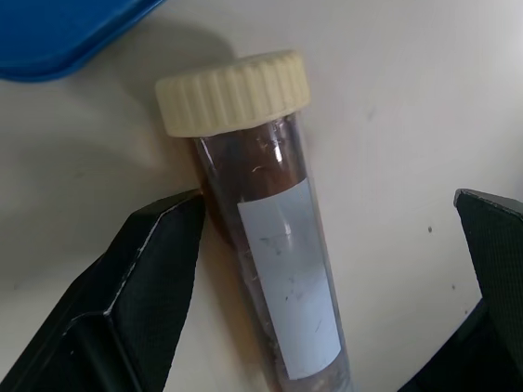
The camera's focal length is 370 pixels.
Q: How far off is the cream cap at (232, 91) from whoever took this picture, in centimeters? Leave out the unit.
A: 8
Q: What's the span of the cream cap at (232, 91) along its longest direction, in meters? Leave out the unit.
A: 0.04
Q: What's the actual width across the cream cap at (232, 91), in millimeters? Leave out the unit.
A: 15
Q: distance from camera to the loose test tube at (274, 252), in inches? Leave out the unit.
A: 4
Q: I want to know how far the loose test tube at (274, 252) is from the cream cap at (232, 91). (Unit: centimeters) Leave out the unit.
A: 4
